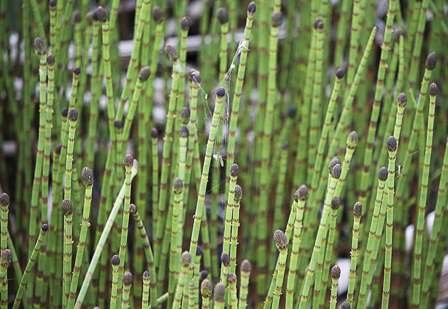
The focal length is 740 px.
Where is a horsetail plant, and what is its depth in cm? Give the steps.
Location: (422, 198)
Edges: (413, 305), (433, 82)
Apparent size = √((433 - 413)² + (305 - 82)²) = 224 px
Actual size ≈ 23.0 cm
Distance from the camera = focal length × actual size / apparent size = 740 × 23.0 / 224 = 76.0 cm
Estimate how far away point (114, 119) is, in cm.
82.1
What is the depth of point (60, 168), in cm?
80.8
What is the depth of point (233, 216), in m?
0.66
